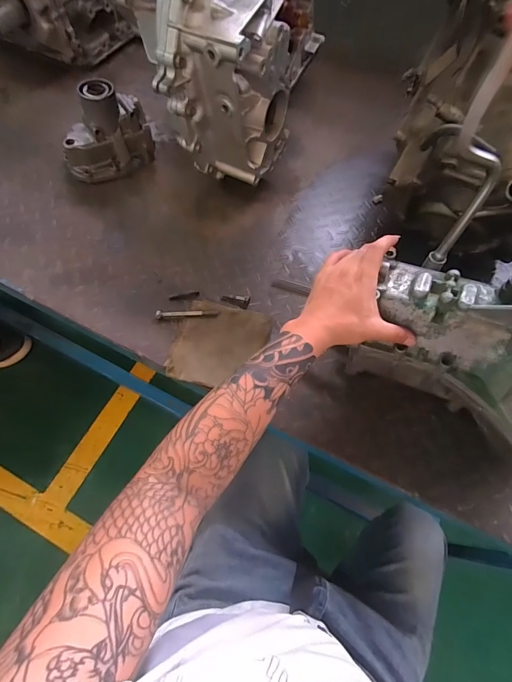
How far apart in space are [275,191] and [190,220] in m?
0.190

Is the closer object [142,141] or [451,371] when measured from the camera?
[451,371]

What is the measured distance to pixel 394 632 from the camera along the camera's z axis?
0.515 metres

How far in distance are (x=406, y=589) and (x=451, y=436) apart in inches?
10.46

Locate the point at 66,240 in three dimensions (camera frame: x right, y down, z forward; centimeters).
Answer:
(-35.0, -18.6, 65.5)

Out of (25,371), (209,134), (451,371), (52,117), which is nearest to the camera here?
(451,371)

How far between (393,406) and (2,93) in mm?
1132

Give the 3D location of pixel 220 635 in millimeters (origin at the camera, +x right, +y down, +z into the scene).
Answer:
(-31, 261, 314)

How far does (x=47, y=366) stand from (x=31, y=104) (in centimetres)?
85.0

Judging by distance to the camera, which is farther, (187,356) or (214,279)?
(214,279)

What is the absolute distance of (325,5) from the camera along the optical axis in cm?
199.8

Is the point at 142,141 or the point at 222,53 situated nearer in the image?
the point at 222,53

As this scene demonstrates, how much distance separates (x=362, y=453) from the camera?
50.3cm

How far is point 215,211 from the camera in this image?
0.699 m

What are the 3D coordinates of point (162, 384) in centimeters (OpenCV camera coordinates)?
(-32.7, 15.1, 124.2)

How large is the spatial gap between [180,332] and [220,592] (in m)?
0.392

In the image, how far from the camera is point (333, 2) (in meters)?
1.986

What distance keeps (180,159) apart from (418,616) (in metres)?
0.946

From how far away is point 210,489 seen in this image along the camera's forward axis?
34.1 centimetres

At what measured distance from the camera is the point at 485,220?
0.535 m

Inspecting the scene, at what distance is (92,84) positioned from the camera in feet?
2.142

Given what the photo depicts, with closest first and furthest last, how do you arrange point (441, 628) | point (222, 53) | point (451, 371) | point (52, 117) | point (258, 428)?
1. point (258, 428)
2. point (451, 371)
3. point (222, 53)
4. point (52, 117)
5. point (441, 628)

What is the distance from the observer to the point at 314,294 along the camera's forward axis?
442 millimetres
